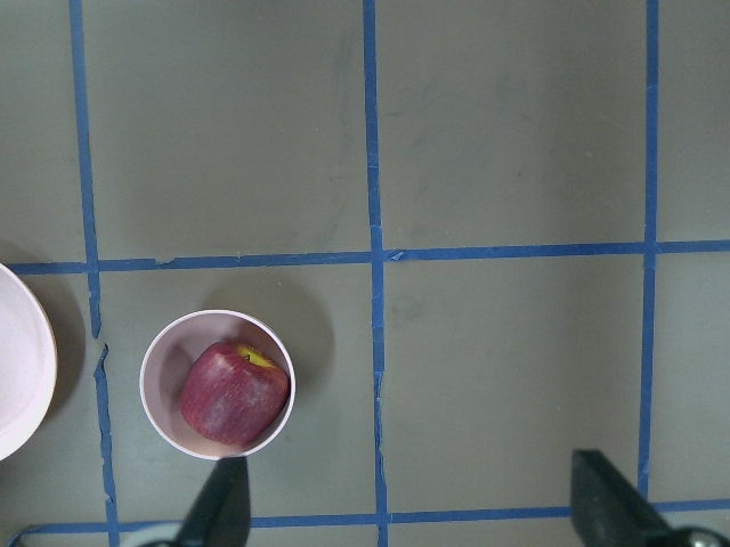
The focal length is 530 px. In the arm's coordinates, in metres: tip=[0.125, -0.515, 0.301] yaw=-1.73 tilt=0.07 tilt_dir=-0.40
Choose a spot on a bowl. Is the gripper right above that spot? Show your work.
Bowl: at (180, 342)
Where the gripper would land: (378, 329)
Gap right in the image ≈ -0.165 m
Gap up in the image ≈ -0.004 m
Image right, in the arm's axes = (cos(yaw), sin(yaw)) = (cos(-1.73), sin(-1.73)) = (-0.159, -0.987)
Image up, in the arm's axes = (-sin(yaw), cos(yaw)) = (0.987, -0.159)
Move = gap right * image right + gap up * image up = -0.165 * (-0.159, -0.987) + (-0.004) * (0.987, -0.159) = (0.022, 0.163) m
Goal = tip + move = (0.125, -0.515) + (0.022, 0.163) = (0.147, -0.352) m
Distance to move = sqrt(0.022^2 + 0.163^2) = 0.164 m
Lined up (within 0.02 m)? 0.164 >= 0.02, so no
